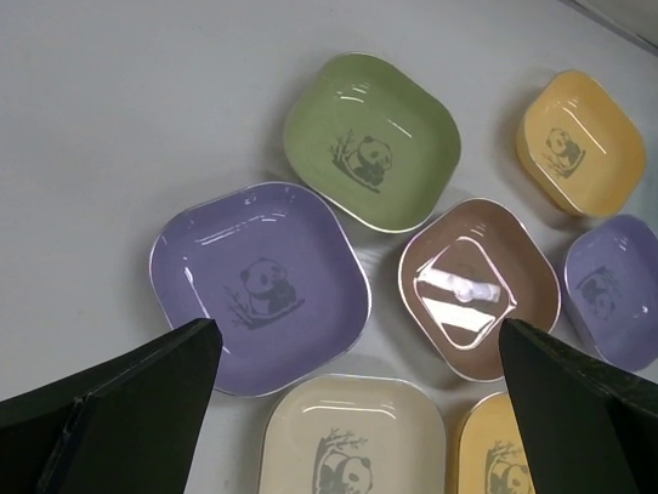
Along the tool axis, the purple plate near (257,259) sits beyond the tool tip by 167 millimeters.
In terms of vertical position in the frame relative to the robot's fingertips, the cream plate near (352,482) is further down.
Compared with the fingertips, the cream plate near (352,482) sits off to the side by 12 millimeters to the left.
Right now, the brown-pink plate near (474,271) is 314 millimeters from the gripper tips.
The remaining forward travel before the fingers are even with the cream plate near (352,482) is 28 millimeters.
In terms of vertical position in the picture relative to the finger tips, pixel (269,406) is further down.
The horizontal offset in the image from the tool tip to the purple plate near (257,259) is 87 millimeters to the left.
